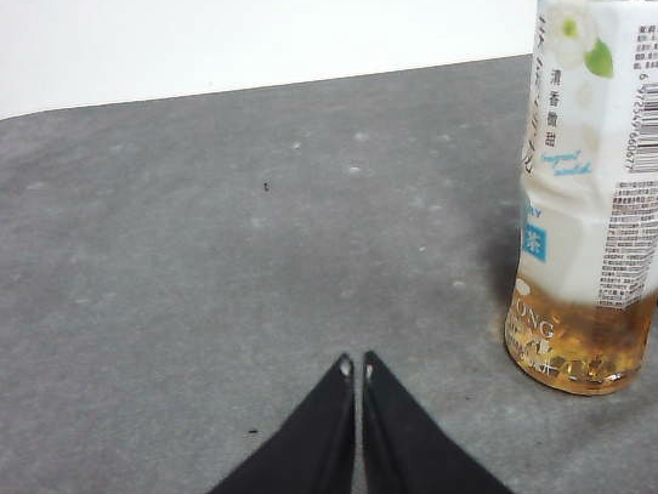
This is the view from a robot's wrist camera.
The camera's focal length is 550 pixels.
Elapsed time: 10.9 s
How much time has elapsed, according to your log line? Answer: 10.9 seconds
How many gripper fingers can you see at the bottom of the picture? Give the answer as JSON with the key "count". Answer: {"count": 2}
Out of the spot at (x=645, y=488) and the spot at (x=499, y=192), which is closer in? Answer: The spot at (x=645, y=488).
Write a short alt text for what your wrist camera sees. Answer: A partly visible drink bottle stands on a grey surface near the tips of a dark gripper.
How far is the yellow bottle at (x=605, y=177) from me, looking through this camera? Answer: Its depth is about 191 millimetres.
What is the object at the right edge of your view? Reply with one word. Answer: Bottle
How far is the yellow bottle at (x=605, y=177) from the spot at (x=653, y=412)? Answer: I'd say 118 millimetres.
